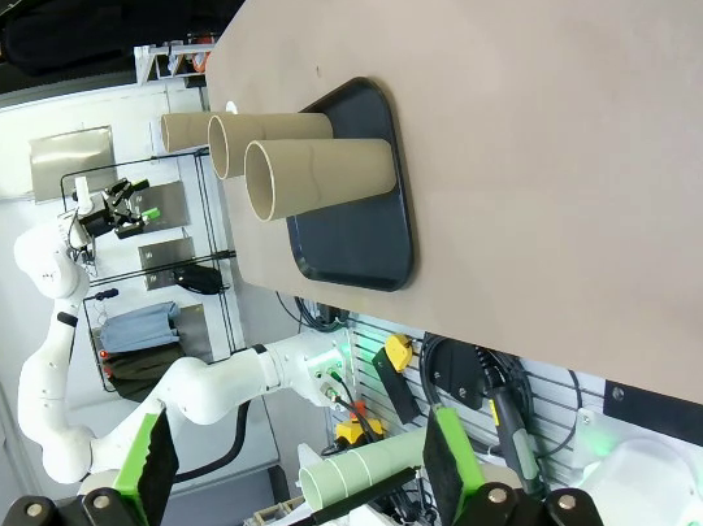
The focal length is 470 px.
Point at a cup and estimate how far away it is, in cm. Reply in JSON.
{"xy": [296, 177], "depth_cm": 45.8}
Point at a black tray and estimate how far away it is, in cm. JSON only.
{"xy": [355, 244], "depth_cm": 64.7}
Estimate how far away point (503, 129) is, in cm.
36.3
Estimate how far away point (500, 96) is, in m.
0.36
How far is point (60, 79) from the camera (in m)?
3.89
